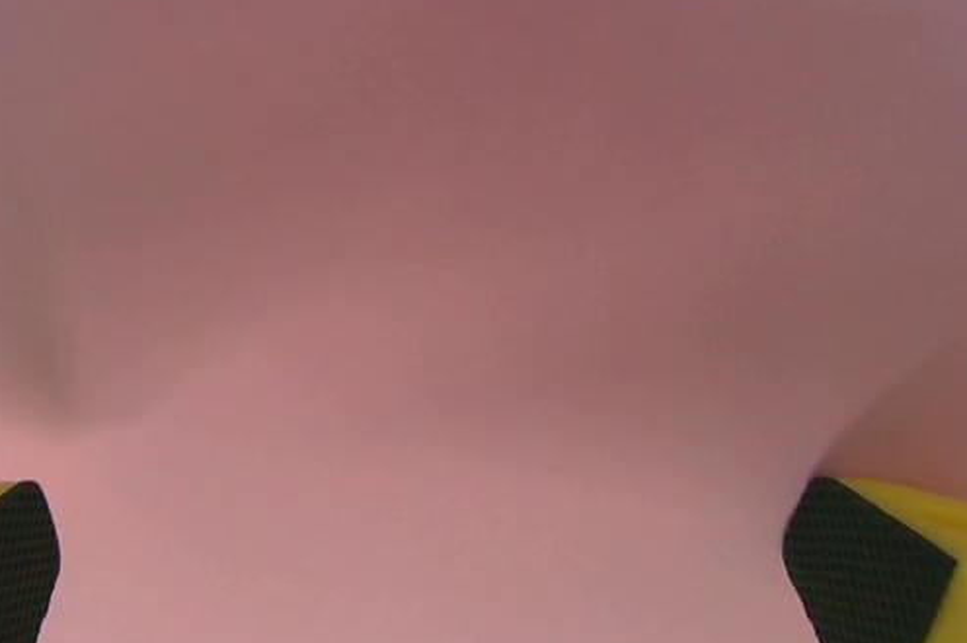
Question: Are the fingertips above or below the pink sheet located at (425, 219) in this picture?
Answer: below

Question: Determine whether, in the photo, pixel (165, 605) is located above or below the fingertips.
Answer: below

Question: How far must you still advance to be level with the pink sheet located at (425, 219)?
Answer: 8 mm

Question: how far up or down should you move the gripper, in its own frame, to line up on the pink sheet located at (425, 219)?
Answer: up by 36 mm

